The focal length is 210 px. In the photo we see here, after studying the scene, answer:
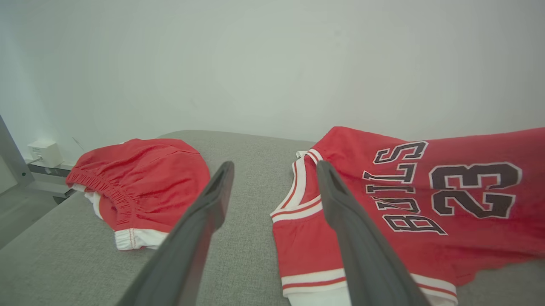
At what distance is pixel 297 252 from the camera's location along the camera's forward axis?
21.5 cm

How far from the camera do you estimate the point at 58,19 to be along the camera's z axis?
547 millimetres

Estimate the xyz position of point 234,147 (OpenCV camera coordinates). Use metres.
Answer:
(-0.082, -0.030, 0.418)

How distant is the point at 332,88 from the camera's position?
58.2cm

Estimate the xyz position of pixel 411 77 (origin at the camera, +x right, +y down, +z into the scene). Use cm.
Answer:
(37.8, -23.5, 55.3)

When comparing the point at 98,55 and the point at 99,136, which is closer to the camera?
the point at 98,55

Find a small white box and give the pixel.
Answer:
(44,153)

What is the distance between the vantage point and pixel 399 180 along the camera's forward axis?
0.272m

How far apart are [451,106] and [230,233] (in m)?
0.703

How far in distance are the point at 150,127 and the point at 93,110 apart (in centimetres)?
20.8

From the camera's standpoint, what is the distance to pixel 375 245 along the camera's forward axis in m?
0.064

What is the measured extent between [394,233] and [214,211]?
0.806 ft

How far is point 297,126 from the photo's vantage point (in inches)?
25.15

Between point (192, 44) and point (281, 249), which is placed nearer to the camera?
point (281, 249)

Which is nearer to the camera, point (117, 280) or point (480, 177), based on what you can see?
point (117, 280)

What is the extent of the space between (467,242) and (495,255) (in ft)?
0.118

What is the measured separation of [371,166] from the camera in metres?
0.294

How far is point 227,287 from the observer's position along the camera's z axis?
190 mm
